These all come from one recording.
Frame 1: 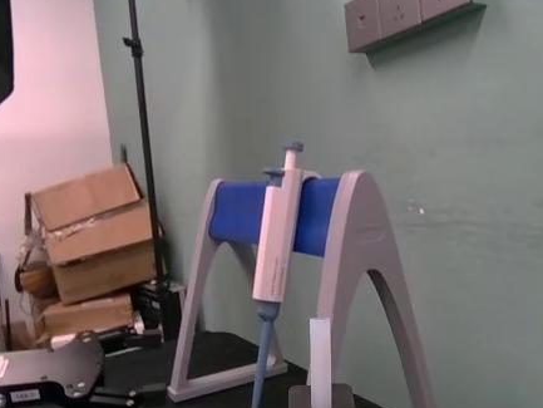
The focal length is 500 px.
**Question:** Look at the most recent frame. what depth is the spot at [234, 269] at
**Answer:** 153.6 cm

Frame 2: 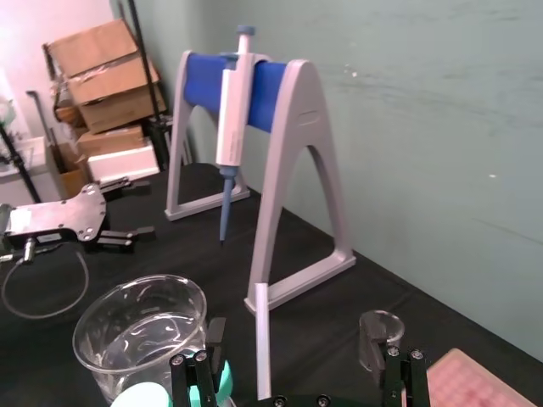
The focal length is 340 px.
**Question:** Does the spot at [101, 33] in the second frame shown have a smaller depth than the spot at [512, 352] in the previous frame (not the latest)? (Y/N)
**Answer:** N

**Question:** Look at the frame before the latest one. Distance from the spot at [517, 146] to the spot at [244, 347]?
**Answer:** 51.1 cm

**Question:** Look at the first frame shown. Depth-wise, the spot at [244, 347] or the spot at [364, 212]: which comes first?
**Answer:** the spot at [364, 212]

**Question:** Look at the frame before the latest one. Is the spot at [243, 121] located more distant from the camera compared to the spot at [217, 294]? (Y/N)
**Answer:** N

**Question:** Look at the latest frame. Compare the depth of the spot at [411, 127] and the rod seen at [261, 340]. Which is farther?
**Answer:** the spot at [411, 127]

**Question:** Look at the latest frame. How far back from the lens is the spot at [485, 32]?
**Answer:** 49.5 cm

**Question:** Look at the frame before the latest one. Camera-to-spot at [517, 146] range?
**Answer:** 66.4 cm

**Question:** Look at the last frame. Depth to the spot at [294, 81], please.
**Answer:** 30.3 cm

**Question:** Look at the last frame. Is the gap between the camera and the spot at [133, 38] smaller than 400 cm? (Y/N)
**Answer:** Y

